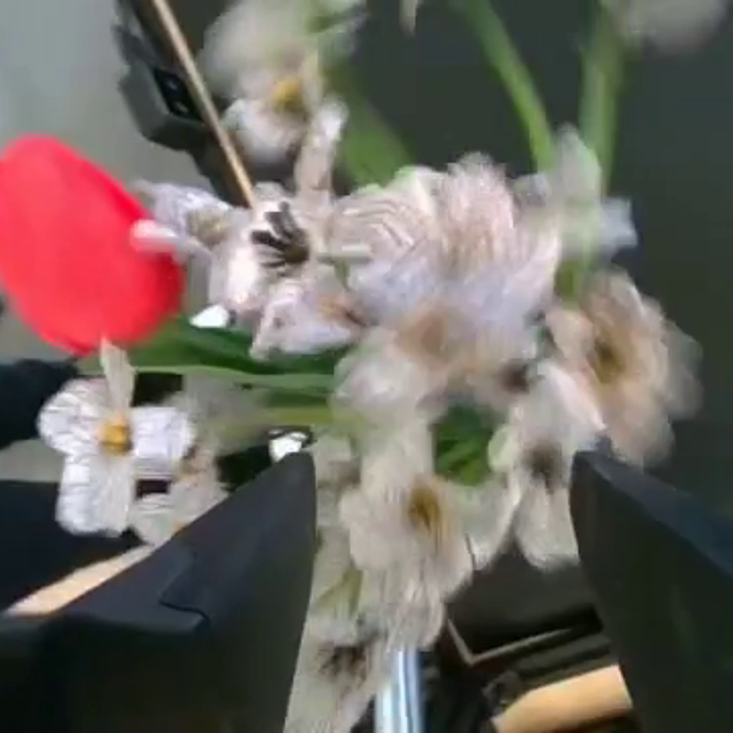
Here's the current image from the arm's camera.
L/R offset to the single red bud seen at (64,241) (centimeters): 7.5 left
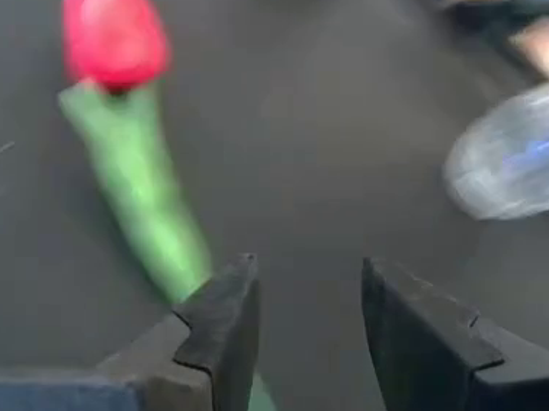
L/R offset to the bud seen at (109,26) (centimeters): 7.8 left
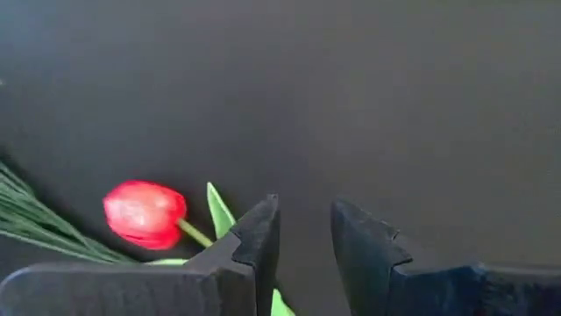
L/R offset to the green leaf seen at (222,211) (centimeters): 4.9 left
